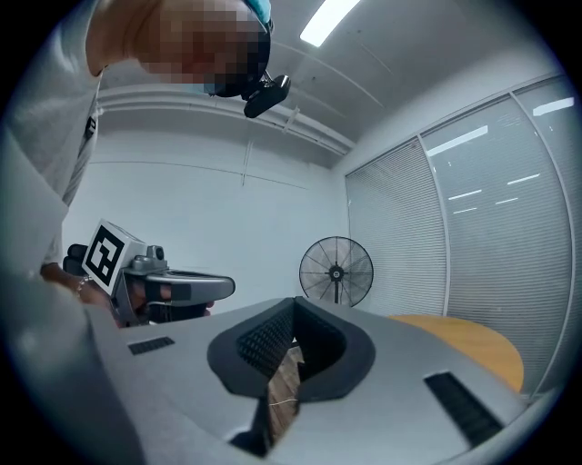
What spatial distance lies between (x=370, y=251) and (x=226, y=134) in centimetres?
235.7

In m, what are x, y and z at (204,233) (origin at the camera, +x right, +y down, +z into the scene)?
(-0.931, 0.022, 1.336)

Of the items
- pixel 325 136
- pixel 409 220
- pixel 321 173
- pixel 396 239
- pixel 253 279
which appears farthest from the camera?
pixel 321 173

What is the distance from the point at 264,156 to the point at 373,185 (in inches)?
57.00

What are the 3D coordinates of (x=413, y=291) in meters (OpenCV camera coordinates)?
(1.130, 0.550, 0.969)

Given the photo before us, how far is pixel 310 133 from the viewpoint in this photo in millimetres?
1582

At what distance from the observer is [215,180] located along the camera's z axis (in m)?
1.428

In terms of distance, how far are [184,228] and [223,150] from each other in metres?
1.064

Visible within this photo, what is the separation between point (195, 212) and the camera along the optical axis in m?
1.312

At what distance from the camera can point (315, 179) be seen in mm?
2009

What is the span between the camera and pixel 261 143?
1.725m

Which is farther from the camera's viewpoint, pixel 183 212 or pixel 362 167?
pixel 362 167

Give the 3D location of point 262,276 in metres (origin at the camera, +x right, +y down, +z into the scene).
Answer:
(-0.334, 0.521, 1.541)

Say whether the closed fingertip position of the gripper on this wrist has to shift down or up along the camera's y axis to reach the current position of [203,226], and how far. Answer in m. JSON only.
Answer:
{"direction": "up", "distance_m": 0.110}

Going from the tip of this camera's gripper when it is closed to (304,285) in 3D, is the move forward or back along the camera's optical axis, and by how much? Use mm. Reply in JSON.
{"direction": "forward", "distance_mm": 1261}

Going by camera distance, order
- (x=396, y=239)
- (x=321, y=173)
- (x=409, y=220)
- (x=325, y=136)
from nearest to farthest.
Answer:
(x=409, y=220)
(x=396, y=239)
(x=325, y=136)
(x=321, y=173)

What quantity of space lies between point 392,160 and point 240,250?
6.452 feet

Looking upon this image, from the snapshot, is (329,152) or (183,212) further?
(329,152)

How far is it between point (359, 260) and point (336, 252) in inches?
10.19

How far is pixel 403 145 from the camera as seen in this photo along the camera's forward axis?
108.1 centimetres

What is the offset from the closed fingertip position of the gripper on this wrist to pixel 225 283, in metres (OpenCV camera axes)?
(-0.078, 0.015, 0.058)

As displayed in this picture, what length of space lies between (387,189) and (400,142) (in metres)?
0.546

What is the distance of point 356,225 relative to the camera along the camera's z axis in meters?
1.681

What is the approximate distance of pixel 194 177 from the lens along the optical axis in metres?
1.330

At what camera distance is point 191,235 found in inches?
50.26

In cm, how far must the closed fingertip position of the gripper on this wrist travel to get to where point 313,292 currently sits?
142.6

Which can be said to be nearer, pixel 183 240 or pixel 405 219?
pixel 405 219
